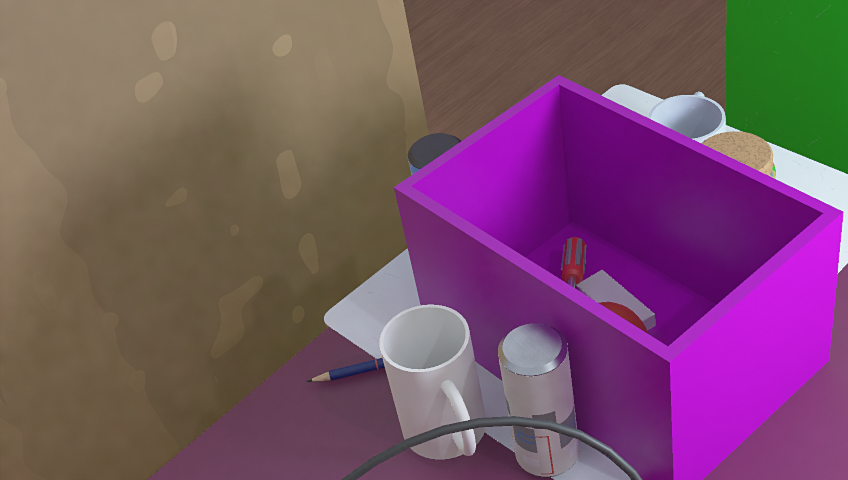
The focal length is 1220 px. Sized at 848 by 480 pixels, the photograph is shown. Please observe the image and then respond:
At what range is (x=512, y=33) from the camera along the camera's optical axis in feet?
9.534

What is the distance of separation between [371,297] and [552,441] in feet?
0.945

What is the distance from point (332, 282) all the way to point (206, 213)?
0.912 ft

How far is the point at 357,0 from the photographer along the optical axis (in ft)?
4.977

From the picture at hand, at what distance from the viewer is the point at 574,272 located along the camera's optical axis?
111.1cm

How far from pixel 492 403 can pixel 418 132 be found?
71.3 centimetres

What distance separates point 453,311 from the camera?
0.992 metres

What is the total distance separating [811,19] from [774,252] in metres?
0.540

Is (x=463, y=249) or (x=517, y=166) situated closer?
(x=463, y=249)

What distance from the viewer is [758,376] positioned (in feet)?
3.124

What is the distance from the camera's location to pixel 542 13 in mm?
2950

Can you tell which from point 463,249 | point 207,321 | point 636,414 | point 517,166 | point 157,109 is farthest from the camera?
point 207,321

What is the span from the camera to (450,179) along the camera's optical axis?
1057 millimetres

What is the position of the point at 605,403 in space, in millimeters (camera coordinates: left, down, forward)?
(-141, 127, 948)

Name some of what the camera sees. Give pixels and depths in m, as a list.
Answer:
- screwdriver (573, 261): 1.119 m
- mug (434, 386): 0.961 m

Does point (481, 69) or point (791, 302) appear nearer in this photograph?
point (791, 302)

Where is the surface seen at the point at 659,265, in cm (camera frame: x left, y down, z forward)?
(-22.0, 2.4, 113.5)

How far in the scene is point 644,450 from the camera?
94.1 centimetres
